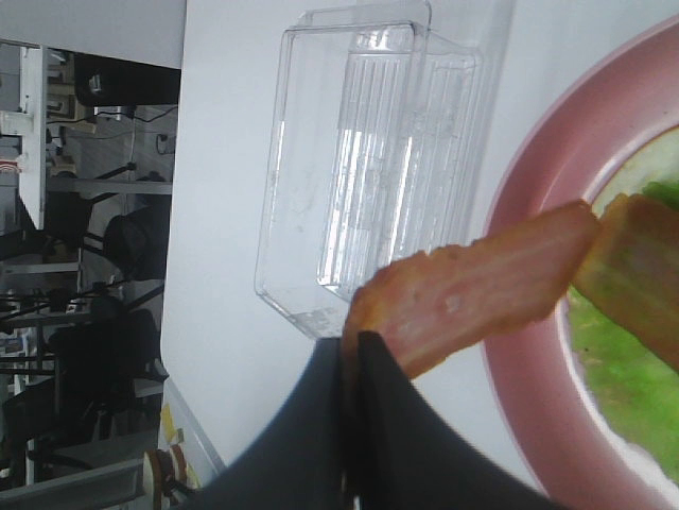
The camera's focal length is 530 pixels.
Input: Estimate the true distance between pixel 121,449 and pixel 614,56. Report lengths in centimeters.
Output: It comes to 244.1 centimeters.
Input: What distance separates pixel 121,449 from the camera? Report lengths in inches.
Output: I'd estimate 86.9 inches.
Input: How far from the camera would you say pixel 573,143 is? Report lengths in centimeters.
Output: Estimated at 21.7 centimeters.
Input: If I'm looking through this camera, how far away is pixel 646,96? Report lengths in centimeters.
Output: It's about 19.7 centimeters away.
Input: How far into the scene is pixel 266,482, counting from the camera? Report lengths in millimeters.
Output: I'd say 66 millimeters.
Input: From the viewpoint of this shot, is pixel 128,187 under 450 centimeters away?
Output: Yes.
